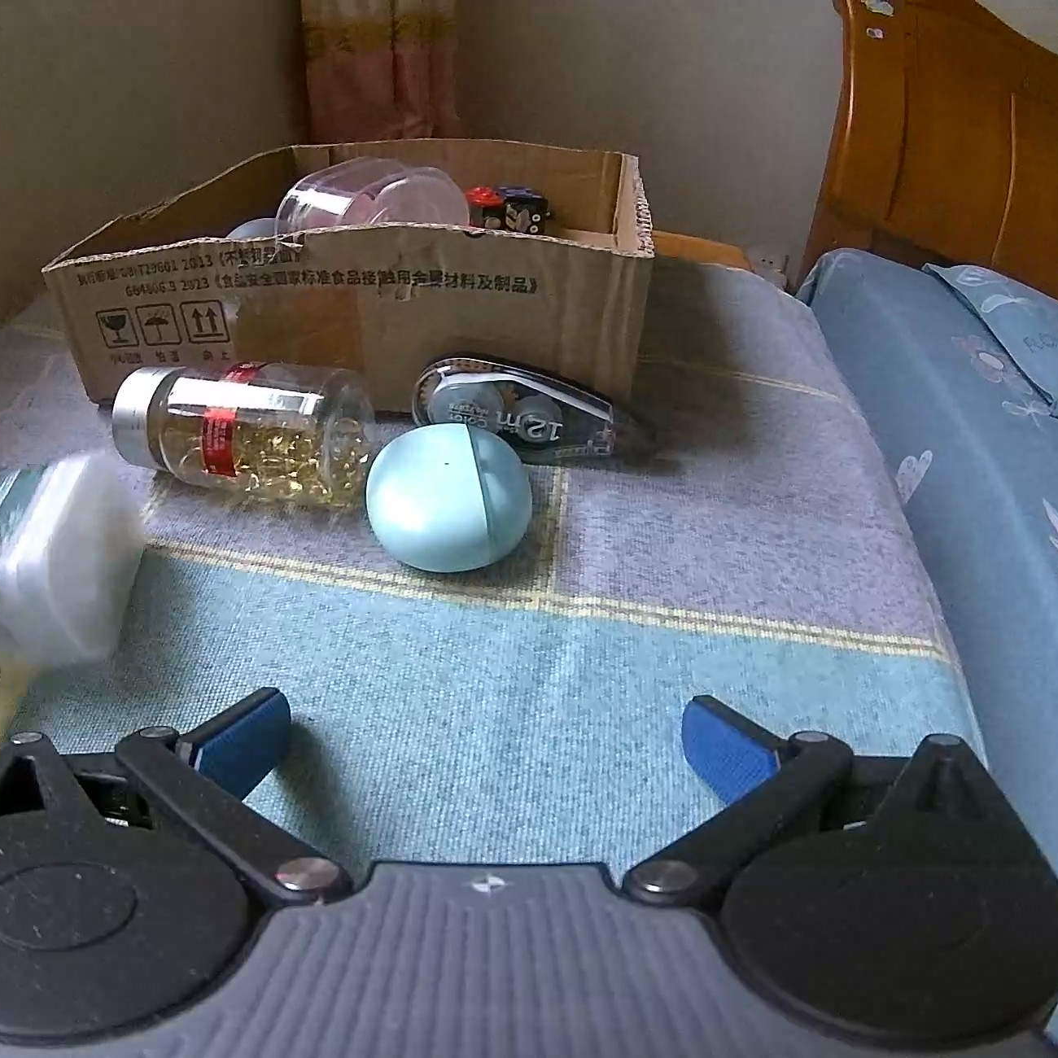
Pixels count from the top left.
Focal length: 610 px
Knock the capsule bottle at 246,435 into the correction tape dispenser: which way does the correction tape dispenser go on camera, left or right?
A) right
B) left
A
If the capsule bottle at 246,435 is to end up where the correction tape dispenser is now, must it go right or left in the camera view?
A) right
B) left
A
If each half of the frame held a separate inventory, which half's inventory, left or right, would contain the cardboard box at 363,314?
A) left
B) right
A
